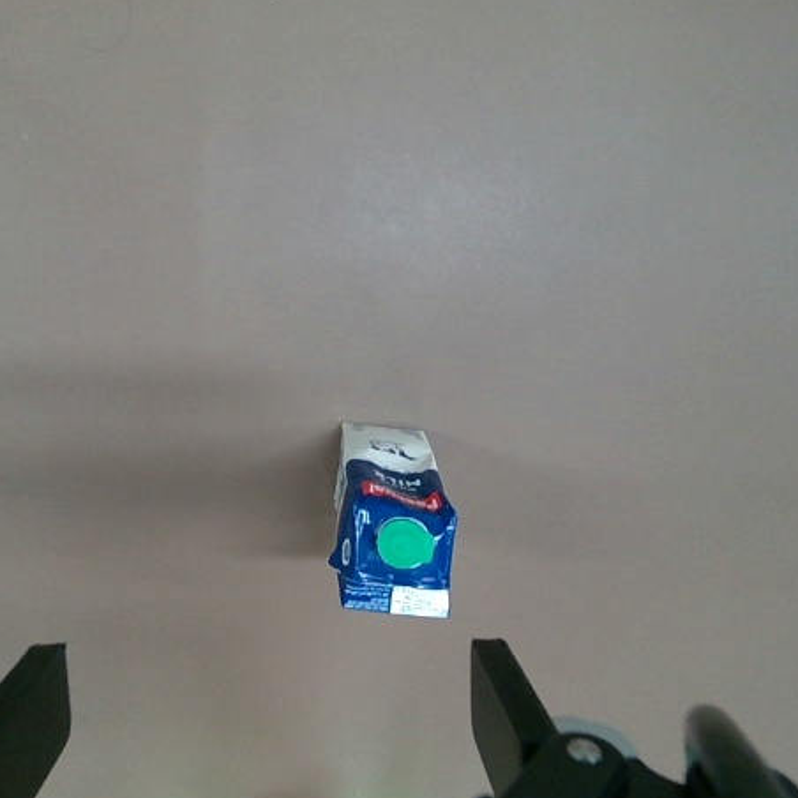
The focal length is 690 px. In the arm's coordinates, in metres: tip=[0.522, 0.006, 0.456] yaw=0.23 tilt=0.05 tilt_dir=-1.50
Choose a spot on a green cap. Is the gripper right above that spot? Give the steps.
Green cap: at (406, 546)
Spot straight below the gripper: (302, 383)
Offset right in the picture ≈ 0.068 m
Offset up in the picture ≈ -0.075 m
Picture right, in the arm's axes = (cos(yaw), sin(yaw)) = (cos(0.23), sin(0.23)) = (0.974, 0.228)
Picture up, in the arm's axes = (-sin(yaw), cos(yaw)) = (-0.228, 0.974)
Move = offset right × picture right + offset up × picture up = 0.068 × (0.974, 0.228) + (-0.075) × (-0.228, 0.974) = (0.083, -0.058) m
New position = tip + move = (0.522, 0.006) + (0.083, -0.058) = (0.605, -0.052) m
Length of the move = √(0.083² + (-0.058)²) = 0.101 m
Lined up (within 0.02 m)? 0.101 ≥ 0.02, so no
